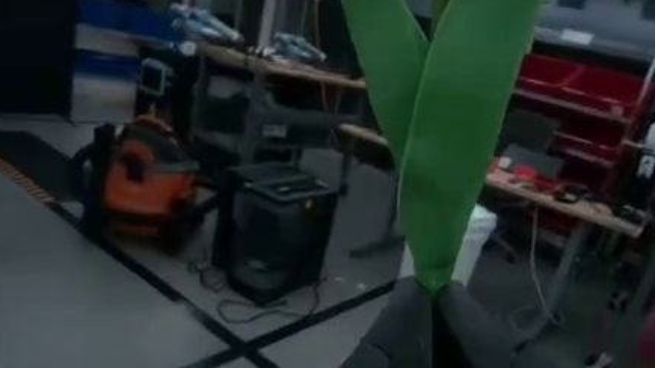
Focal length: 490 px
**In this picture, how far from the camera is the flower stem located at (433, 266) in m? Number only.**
0.10

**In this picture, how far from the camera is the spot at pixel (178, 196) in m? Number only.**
2.56

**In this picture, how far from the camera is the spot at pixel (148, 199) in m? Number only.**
2.50

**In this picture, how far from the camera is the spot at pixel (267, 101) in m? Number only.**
3.56

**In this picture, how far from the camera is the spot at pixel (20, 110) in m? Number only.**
4.47

